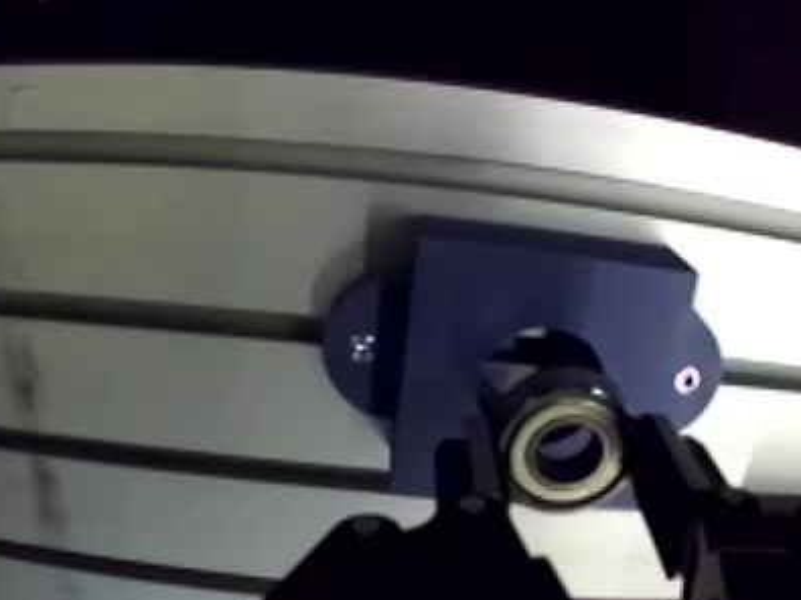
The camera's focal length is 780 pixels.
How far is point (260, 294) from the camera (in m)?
0.220
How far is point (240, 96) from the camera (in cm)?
19.6
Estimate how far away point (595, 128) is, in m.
0.203
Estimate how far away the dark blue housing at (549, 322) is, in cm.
21.6
